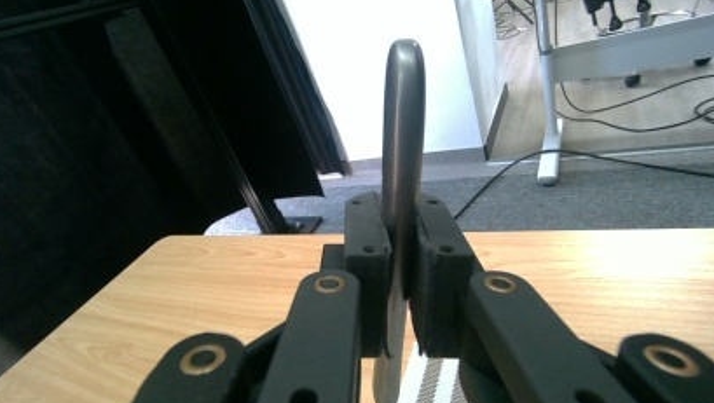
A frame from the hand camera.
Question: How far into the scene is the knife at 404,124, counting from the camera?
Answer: 3.3 in

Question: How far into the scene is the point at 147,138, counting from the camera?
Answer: 53.3 in

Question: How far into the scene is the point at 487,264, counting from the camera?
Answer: 13.5 in

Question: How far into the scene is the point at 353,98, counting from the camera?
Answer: 73.3 in

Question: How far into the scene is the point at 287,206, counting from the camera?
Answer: 78.2 in

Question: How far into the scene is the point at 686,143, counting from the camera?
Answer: 52.4 in

